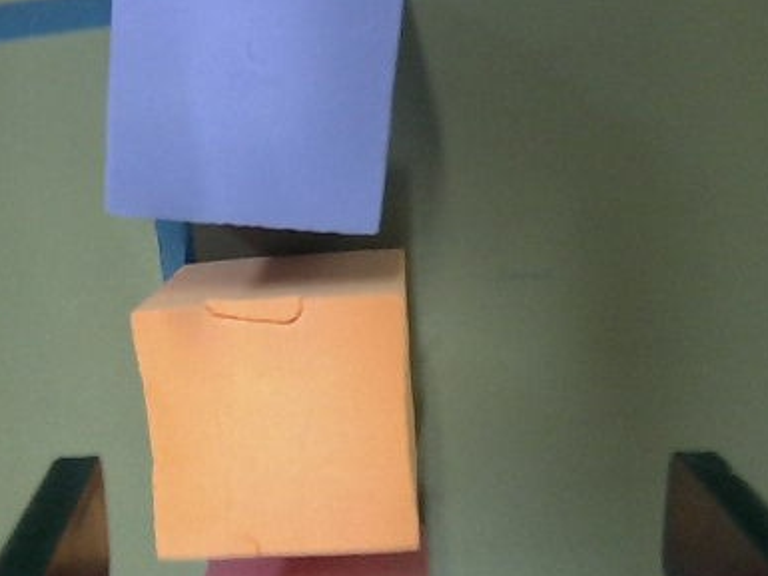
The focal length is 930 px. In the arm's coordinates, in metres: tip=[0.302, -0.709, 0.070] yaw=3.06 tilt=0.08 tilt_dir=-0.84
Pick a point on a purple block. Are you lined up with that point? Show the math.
Purple block: at (254, 28)
Spot straight below the gripper: (387, 405)
Error right in the image: about -0.025 m
Error up in the image: about 0.076 m
Image right, in the arm's axes = (cos(yaw), sin(yaw)) = (cos(3.06), sin(3.06)) = (-0.997, 0.082)
Image up, in the arm's axes = (-sin(yaw), cos(yaw)) = (-0.082, -0.997)
Move = error right * image right + error up * image up = -0.025 * (-0.997, 0.082) + 0.076 * (-0.082, -0.997) = (0.019, -0.078) m
New position = tip + move = (0.302, -0.709) + (0.019, -0.078) = (0.321, -0.787) m
Length of the move = sqrt(0.019^2 + (-0.078)^2) = 0.080 m
Lined up (within 0.02 m)? 0.080 >= 0.02, so no
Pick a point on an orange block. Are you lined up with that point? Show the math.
Orange block: at (272, 359)
Spot straight below the gripper: (387, 405)
Error right in the image: about -0.024 m
Error up in the image: about 0.010 m
Image right, in the arm's axes = (cos(yaw), sin(yaw)) = (cos(3.06), sin(3.06)) = (-0.997, 0.082)
Image up, in the arm's axes = (-sin(yaw), cos(yaw)) = (-0.082, -0.997)
Move = error right * image right + error up * image up = -0.024 * (-0.997, 0.082) + 0.010 * (-0.082, -0.997) = (0.023, -0.012) m
New position = tip + move = (0.302, -0.709) + (0.023, -0.012) = (0.325, -0.721) m
Length of the move = sqrt(0.023^2 + (-0.012)^2) = 0.026 m
Lined up (within 0.02 m)? 0.026 >= 0.02, so no
